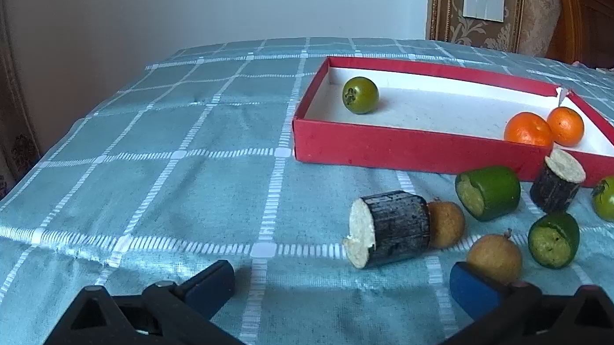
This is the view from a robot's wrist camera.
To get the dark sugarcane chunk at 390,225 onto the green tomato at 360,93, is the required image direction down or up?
up

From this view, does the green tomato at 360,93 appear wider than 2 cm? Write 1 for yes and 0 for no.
1

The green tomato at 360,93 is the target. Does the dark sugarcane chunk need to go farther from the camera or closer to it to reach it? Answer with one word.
farther

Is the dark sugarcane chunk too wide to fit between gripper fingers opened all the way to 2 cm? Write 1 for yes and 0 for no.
1

